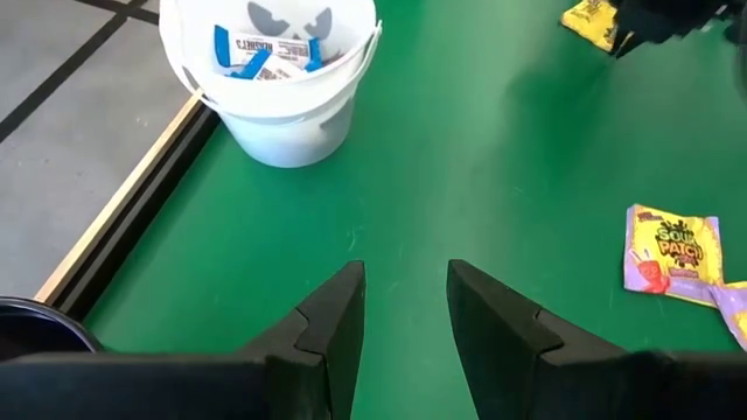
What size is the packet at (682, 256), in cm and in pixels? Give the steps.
True span ~ 7.7 cm
Edge pixels: (626, 247), (721, 263)
Span in the image = sqrt((721 - 626)**2 + (263 - 247)**2) = 96 px
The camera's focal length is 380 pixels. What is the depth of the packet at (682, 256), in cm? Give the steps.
Depth = focal length * true span / span in the image = 380 * 7.7 / 96 = 30.5 cm
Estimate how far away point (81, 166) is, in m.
1.33
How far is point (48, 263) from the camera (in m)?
1.17
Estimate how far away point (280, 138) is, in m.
0.29
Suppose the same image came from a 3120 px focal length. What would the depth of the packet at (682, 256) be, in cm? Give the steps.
Depth = focal length * true span / span in the image = 3120 * 7.7 / 96 = 250.2 cm
